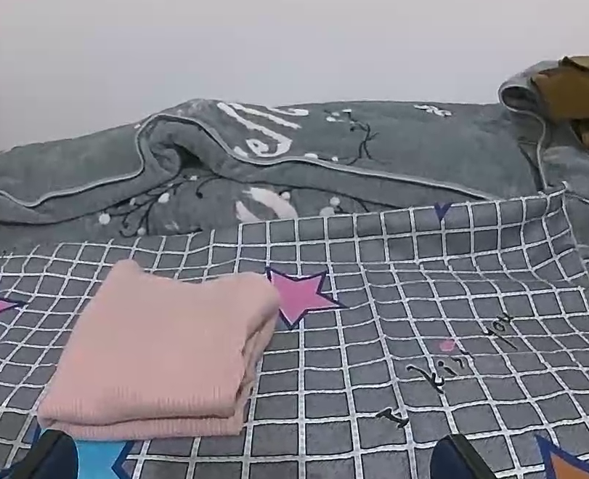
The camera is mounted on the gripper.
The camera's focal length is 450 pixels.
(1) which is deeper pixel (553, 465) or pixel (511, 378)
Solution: pixel (511, 378)
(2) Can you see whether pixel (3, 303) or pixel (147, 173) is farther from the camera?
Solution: pixel (147, 173)
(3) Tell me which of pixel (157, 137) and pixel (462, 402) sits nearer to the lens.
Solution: pixel (462, 402)
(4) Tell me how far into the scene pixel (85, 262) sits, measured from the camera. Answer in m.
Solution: 0.635
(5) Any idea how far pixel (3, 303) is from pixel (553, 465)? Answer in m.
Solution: 0.691
